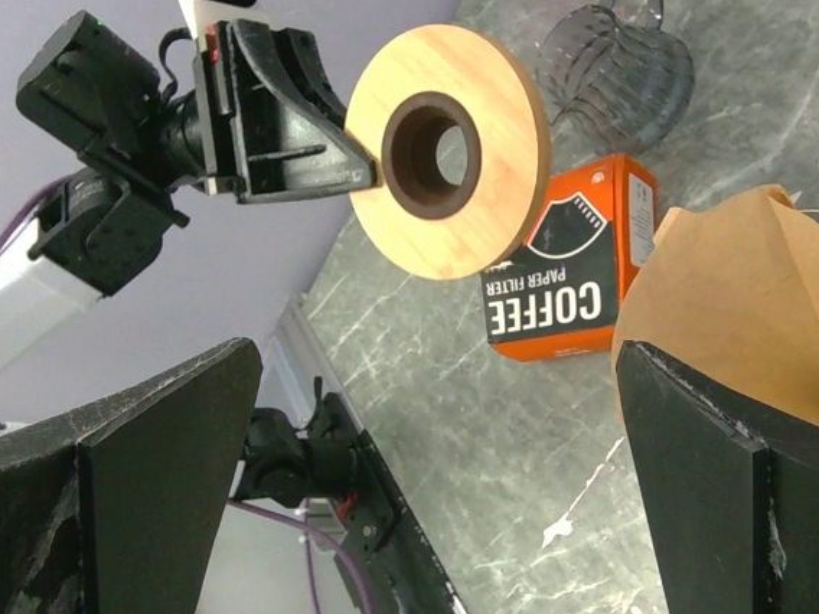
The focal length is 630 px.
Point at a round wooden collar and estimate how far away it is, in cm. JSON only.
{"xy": [444, 81], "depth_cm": 28.7}
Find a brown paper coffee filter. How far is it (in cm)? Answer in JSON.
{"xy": [759, 299], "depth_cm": 23.8}
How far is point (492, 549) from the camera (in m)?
0.54
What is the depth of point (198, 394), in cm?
11.6
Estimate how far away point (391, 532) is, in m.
0.63
